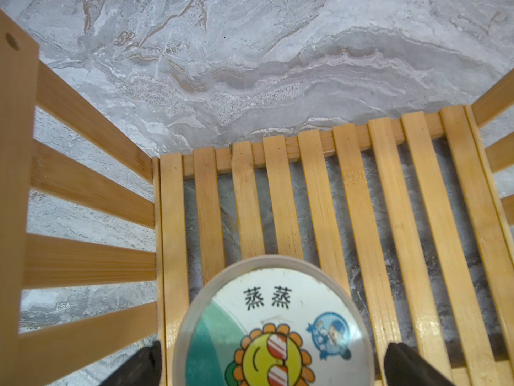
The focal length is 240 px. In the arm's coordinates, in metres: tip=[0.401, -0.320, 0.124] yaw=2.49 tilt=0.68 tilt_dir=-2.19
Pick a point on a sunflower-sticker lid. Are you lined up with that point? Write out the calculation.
Sunflower-sticker lid: at (272, 361)
Where the gripper would land if lowered vertically: (273, 350)
Gap right in the image ≈ 0.000 m
Gap up in the image ≈ -0.004 m
Image right, in the arm's axes = (cos(yaw), sin(yaw)) = (cos(2.49), sin(2.49)) = (-0.795, 0.606)
Image up, in the arm's axes = (-sin(yaw), cos(yaw)) = (-0.606, -0.795)
Move = gap right × image right + gap up × image up = 0.000 × (-0.795, 0.606) + (-0.004) × (-0.606, -0.795) = (0.002, 0.003) m
New position = tip + move = (0.401, -0.320) + (0.002, 0.003) = (0.403, -0.317) m
Distance to move = √(0.002² + 0.003²) = 0.004 m
Lined up (within 0.02 m)? 0.004 < 0.02, so yes
